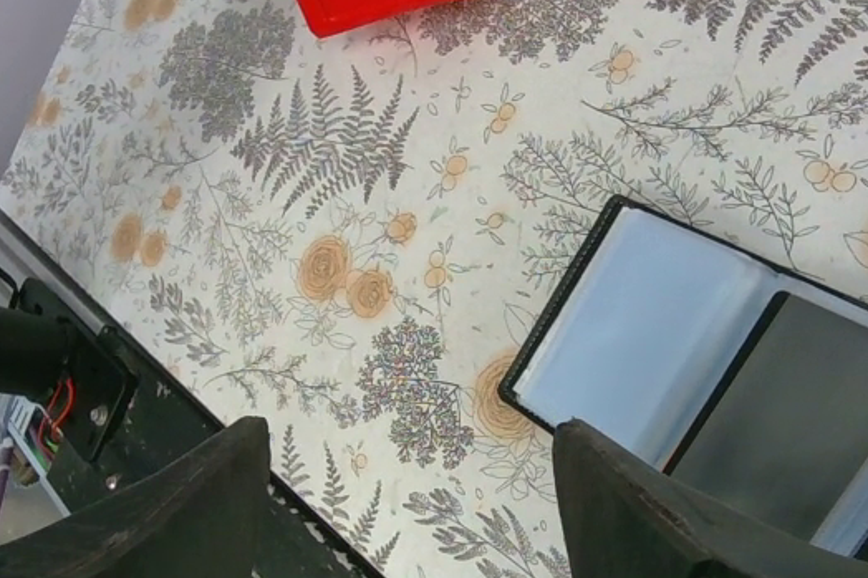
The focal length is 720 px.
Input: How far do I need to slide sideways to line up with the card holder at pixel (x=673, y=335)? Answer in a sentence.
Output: My estimate is 10.2 cm to the right.
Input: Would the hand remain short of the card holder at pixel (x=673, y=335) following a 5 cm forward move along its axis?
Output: Yes.
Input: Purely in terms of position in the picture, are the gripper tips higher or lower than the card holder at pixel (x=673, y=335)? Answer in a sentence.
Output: The gripper tips are lower in the picture.
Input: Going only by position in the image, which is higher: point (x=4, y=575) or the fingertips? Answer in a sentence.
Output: The fingertips are higher in the image.
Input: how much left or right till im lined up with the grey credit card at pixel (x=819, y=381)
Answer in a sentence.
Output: My estimate is 14.1 cm to the right.
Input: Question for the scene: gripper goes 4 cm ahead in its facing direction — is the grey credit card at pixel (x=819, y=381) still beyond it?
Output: Yes.
